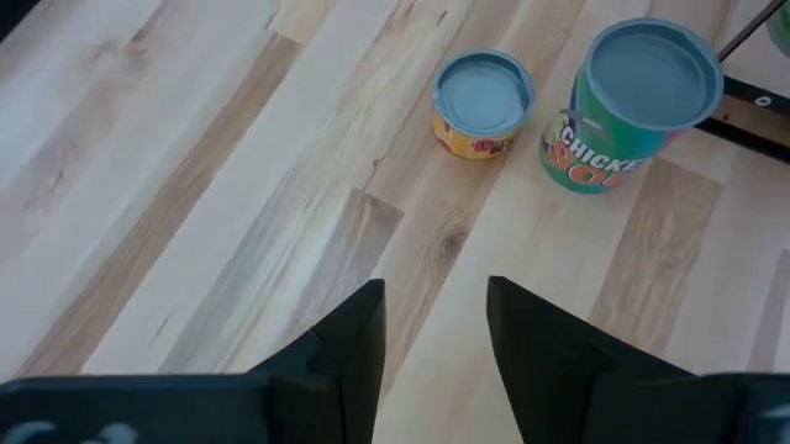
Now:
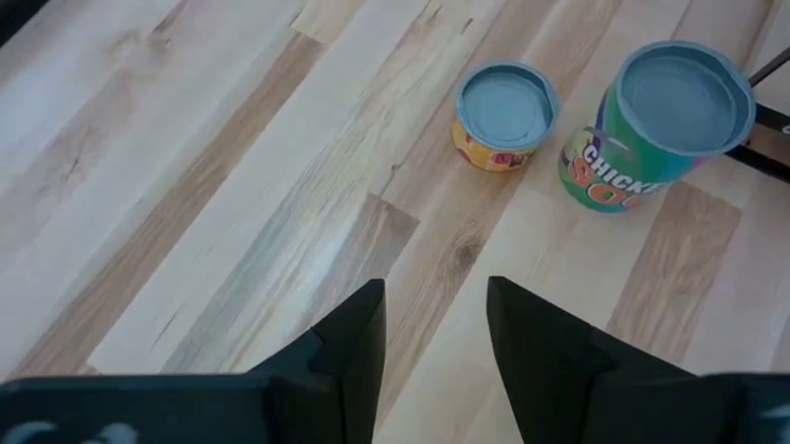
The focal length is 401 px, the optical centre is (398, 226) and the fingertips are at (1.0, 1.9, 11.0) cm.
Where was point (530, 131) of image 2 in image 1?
[507, 117]
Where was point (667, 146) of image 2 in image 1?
[639, 122]
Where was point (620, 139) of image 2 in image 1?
[593, 119]
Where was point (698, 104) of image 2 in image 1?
[668, 80]
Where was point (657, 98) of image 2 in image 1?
[628, 76]
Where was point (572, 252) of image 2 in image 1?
[556, 234]
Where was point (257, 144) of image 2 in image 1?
[239, 147]
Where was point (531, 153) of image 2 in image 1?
[510, 139]
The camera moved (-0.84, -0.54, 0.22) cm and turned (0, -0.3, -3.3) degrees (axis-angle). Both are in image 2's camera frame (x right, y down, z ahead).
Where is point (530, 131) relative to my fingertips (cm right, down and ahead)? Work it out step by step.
Match in image 1: (507, 117)
Lens distortion: small
Corrected for the turn = (507, 117) rotated by (0, 0.3, 3.3) degrees = (515, 123)
Disparity in x = 515 − 530 = -15 px
Pixels from centre = 515 − 398 = 117 px
Depth = (focal length × move right − pixels from centre × move ahead) / disparity = (401 × (-0.84) − 117 × 0.22) / (-15) = (-336.84 − 25.74) / (-15) = -362.58 / (-15) = 24.2 cm
Right of the camera = (x − centre x) × depth / focal length = (530 − 398) × 24.2 / 401 = 8.0 cm
Down from the camera = (y − centre y) × depth / focal length = (131 − 226) × 24.2 / 401 = -5.7 cm
From the fingertips = (right, down, depth) − fingertips = (8.0, -5.7, 24.2) − (1.0, 1.9, 11.0) = (7.0, -7.6, 13.2) cm
Between the fingers? no
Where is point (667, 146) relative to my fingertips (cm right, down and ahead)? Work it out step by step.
Match in image 1: (639, 122)
Lens distortion: small
Corrected for the turn = (639, 122) rotated by (0, 0.3, 3.3) degrees = (647, 136)
Disparity in x = 647 − 667 = -20 px
Pixels from centre = 647 − 398 = 249 px
Depth = (focal length × move right − pixels from centre × move ahead) / disparity = (401 × (-0.84) − 249 × 0.22) / (-20) = (-336.84 − 54.78) / (-20) = -391.62 / (-20) = 19.6 cm
Right of the camera ≈ 13.3 cm
Down from the camera ≈ -4.0 cm
From the fingertips = (right, down, depth) − fingertips = (13.3, -4.0, 19.6) − (1.0, 1.9, 11.0) = (12.3, -5.9, 8.6) cm
Between the fingers? no
